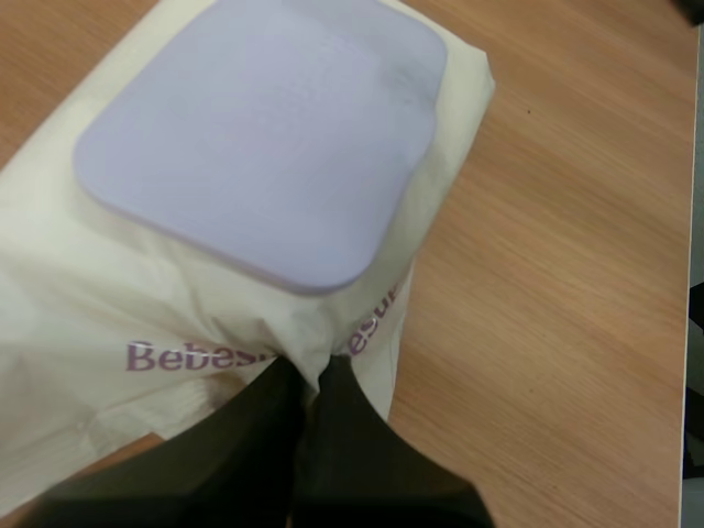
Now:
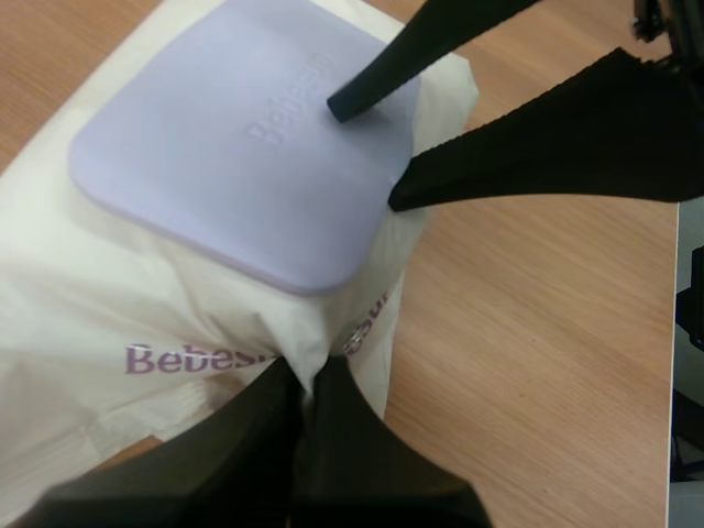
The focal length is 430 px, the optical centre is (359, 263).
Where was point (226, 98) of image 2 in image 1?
[232, 87]
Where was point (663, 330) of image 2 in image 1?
[676, 325]
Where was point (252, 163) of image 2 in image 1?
[259, 153]
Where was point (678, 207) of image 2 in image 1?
[691, 201]
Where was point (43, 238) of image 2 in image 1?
[48, 230]
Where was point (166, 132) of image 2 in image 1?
[172, 122]
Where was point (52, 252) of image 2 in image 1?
[57, 245]
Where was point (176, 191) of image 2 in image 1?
[182, 183]
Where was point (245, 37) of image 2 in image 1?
[252, 26]
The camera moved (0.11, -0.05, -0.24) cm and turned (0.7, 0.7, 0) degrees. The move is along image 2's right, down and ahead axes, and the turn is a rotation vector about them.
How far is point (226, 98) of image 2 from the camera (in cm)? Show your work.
Match in image 1: (232, 87)
Lens distortion: small
Corrected for the turn = (232, 87) rotated by (-0.7, -0.7, 0) degrees = (227, 92)
Shift in y = 92 − 98 = -6 px, too small to triangulate
Estimated depth ≈ 11.6 cm
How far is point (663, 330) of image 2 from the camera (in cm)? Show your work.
Match in image 1: (676, 325)
Lens distortion: small
Corrected for the turn = (676, 325) rotated by (-0.7, -0.7, 0) degrees = (669, 330)
Shift in x = 669 − 663 = 6 px, too small to triangulate
Estimated depth ≈ 23.3 cm
